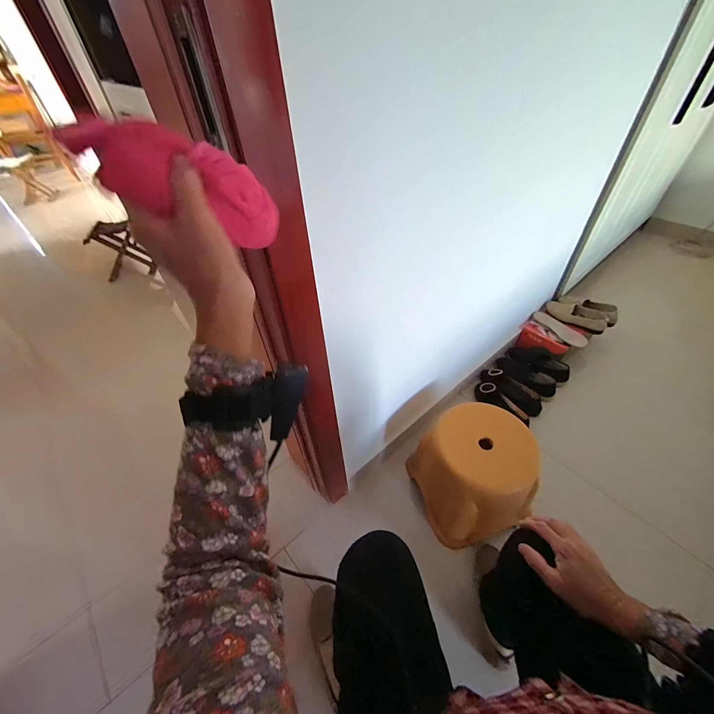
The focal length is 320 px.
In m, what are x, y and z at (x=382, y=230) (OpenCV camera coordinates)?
(0.112, -0.555, 1.413)

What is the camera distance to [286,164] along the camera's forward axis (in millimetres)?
353

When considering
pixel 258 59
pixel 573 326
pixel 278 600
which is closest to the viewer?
pixel 278 600

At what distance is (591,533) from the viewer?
1.034 metres

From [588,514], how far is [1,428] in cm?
243.5

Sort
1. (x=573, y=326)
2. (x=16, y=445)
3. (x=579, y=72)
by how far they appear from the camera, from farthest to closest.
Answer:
(x=16, y=445) > (x=573, y=326) > (x=579, y=72)

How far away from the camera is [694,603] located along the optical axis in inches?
34.31

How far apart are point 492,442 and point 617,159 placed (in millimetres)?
1054

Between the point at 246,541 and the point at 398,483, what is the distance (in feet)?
2.899

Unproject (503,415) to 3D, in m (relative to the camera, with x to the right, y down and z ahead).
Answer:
(0.388, 0.156, 0.852)

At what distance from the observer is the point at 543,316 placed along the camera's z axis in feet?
4.628

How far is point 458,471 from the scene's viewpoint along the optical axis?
79.5cm

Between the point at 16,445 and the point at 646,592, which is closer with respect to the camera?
the point at 646,592

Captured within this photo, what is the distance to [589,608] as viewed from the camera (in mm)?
382

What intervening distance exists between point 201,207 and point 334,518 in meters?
0.975

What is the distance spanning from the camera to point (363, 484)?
1.042m

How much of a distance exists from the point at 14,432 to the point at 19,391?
0.698ft

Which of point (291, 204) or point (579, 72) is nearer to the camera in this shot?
point (291, 204)

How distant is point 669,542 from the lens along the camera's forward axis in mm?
902

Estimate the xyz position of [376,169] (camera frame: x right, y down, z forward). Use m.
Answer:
(0.084, -0.807, 1.384)

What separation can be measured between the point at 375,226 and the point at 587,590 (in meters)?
1.363

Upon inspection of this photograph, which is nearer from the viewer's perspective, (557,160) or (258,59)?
(258,59)

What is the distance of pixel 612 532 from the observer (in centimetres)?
99.4
